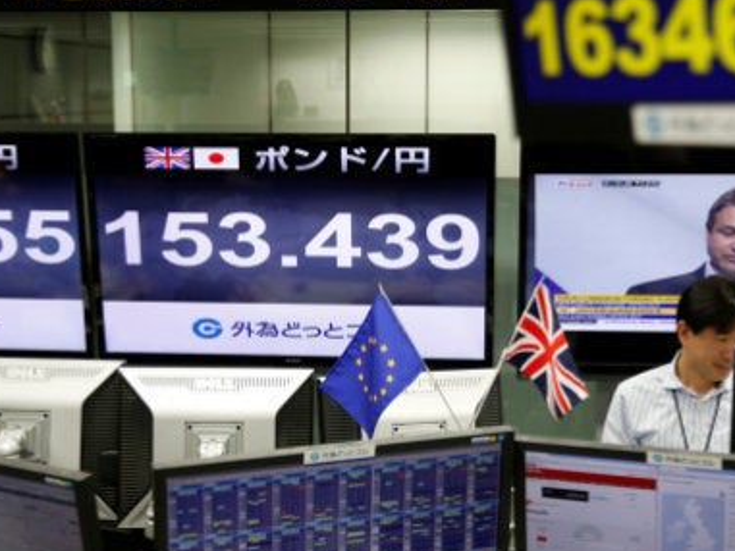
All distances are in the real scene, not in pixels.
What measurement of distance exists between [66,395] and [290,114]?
2690 millimetres

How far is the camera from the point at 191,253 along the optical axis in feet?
12.0

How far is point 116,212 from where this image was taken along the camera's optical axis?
362cm

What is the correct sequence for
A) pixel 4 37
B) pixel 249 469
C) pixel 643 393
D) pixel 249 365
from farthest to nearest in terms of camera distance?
pixel 4 37 > pixel 249 365 > pixel 643 393 > pixel 249 469

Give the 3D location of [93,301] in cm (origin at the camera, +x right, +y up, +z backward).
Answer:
(-93, -9, -370)

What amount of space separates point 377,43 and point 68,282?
1.94 m

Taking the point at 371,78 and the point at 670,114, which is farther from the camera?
the point at 371,78

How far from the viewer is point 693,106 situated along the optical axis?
1.10 metres

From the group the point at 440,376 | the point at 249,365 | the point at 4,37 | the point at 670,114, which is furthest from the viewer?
the point at 4,37

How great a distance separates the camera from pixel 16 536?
6.70 feet

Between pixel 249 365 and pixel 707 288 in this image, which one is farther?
pixel 249 365

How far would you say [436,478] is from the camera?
2124 millimetres

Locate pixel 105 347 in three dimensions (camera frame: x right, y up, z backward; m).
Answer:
(-0.90, -0.25, -3.74)

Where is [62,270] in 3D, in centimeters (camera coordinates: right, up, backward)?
(-103, 2, -369)

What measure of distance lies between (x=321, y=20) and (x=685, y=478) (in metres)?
3.23

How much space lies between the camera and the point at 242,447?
7.91 feet

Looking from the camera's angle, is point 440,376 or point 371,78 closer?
point 440,376

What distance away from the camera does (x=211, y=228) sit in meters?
3.63

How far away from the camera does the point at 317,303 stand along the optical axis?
144 inches

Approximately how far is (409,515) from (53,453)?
34.4 inches

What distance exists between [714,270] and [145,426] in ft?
8.02

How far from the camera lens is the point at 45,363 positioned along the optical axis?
8.37ft

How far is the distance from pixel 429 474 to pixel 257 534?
0.35m
